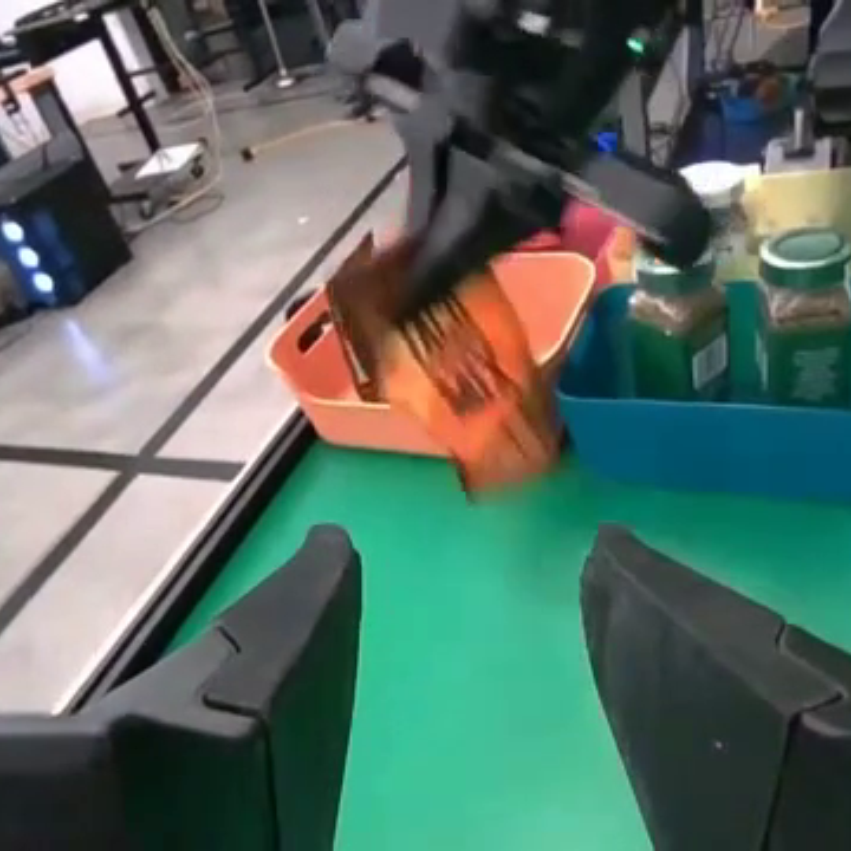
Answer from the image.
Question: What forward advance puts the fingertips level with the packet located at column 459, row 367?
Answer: 241 millimetres

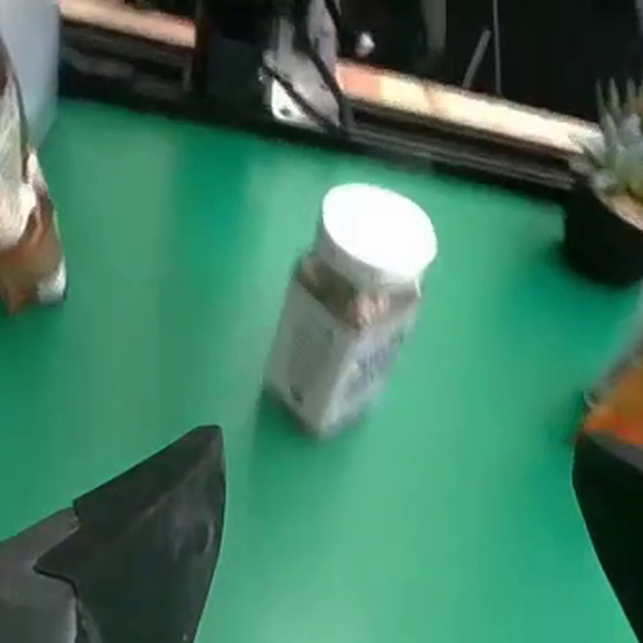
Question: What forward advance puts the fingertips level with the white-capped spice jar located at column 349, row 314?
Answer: 136 millimetres

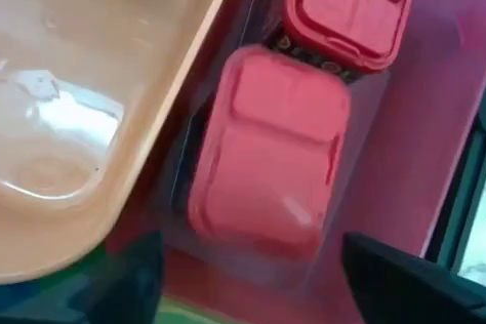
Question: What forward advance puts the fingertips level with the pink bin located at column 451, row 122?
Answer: 69 millimetres

